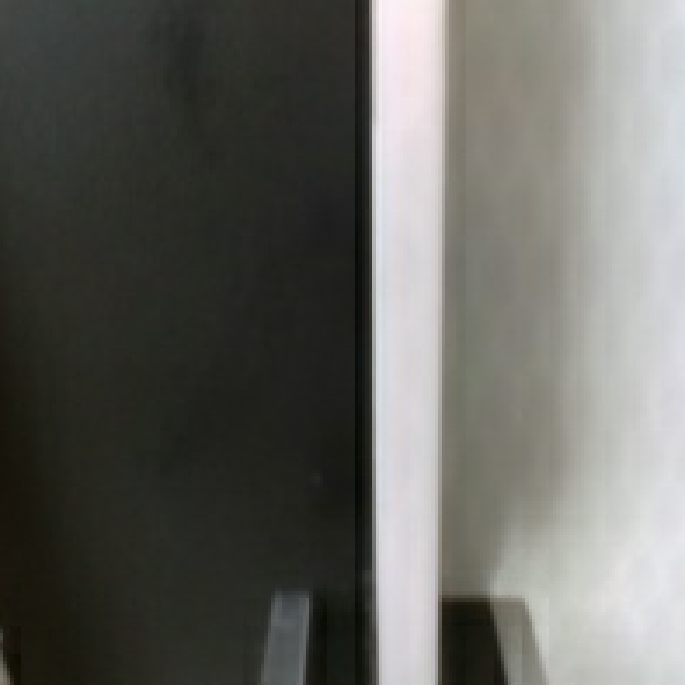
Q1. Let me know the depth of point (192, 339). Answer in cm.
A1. 9.0 cm

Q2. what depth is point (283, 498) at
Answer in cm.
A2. 9.4 cm

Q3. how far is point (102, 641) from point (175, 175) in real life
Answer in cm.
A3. 4.9 cm

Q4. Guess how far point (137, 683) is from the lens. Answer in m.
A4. 0.099 m

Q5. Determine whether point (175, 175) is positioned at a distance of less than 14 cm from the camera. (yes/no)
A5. Yes

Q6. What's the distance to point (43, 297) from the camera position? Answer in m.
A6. 0.091 m

